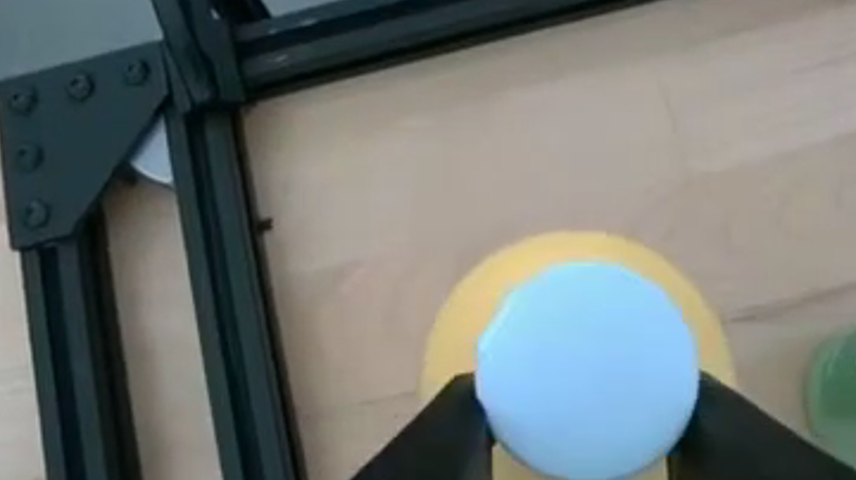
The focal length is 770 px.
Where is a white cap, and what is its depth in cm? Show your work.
Location: (583, 348)
Edges: (476, 373), (697, 373)
Size in the image = 697 − 476 = 221 px
Real size ≈ 2.6 cm
Distance from the camera = focal length × real size ÷ size in the image = 770 × 2.6 ÷ 221 = 9.1 cm
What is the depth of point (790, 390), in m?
0.241
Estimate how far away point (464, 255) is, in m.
0.256
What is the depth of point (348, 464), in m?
0.244
